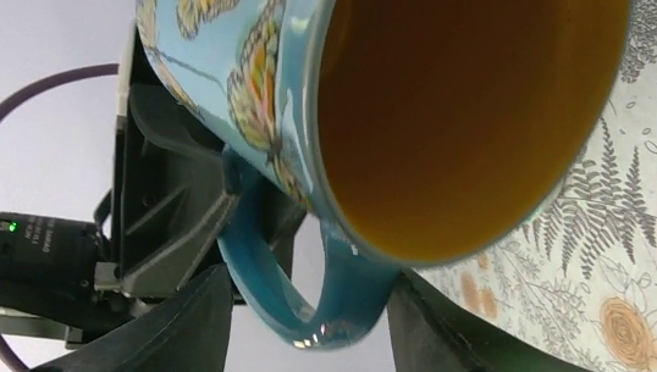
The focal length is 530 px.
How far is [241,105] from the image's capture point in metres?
0.109

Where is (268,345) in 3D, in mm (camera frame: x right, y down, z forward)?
(-94, 248, 806)

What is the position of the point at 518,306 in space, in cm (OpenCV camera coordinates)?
(14.7, 9.4, 40.9)

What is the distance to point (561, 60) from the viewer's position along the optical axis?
127 mm

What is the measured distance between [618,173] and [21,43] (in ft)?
2.288

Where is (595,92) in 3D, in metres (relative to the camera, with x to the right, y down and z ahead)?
(0.062, -0.022, 0.125)

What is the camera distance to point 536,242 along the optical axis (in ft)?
1.207

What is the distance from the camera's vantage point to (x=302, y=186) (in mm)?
99

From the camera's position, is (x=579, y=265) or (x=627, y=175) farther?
(x=579, y=265)

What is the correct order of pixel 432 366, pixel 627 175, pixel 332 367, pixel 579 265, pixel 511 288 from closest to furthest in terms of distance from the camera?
pixel 432 366, pixel 627 175, pixel 579 265, pixel 511 288, pixel 332 367

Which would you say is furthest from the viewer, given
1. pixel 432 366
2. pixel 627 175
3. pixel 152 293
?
pixel 627 175

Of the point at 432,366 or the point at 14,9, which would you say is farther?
the point at 14,9

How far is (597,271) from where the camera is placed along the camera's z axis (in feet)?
1.005

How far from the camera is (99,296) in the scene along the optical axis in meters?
0.280

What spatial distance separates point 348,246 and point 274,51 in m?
0.049

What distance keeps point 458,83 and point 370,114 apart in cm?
2.5

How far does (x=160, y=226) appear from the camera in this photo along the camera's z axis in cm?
20.8

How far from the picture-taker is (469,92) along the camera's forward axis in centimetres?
13.9

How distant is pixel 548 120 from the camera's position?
0.425ft

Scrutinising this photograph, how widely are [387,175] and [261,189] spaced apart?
55 mm

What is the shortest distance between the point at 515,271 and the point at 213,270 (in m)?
0.326

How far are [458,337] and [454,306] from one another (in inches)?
0.69

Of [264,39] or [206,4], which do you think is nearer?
[264,39]
